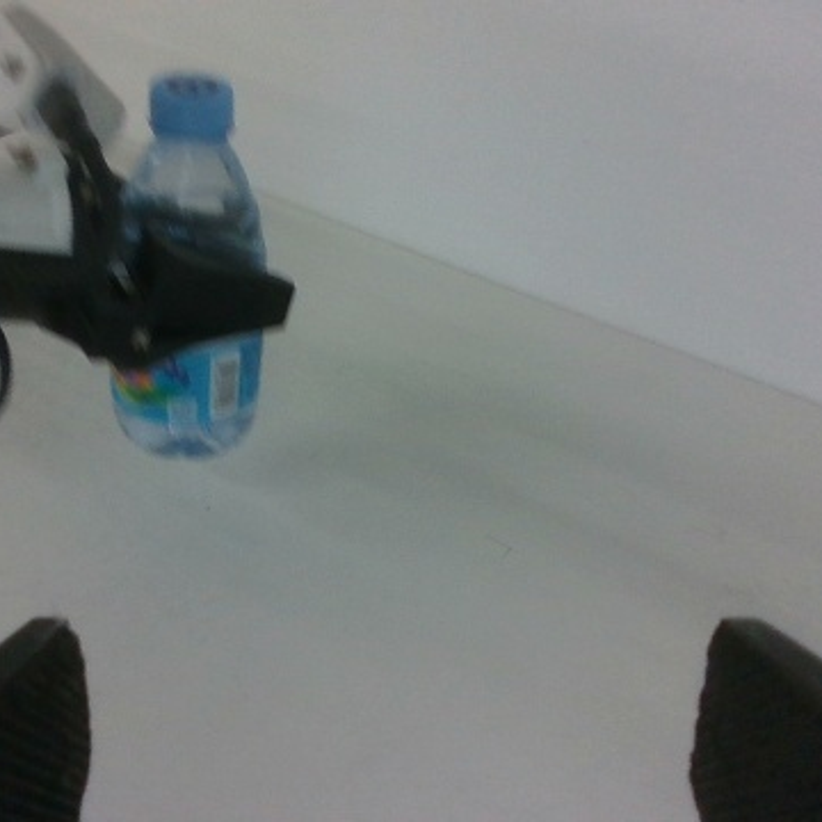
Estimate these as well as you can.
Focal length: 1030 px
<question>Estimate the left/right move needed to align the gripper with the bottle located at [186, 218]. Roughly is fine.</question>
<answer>7 cm left.</answer>
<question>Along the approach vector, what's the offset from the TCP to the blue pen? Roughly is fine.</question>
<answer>Blue pen not found.</answer>
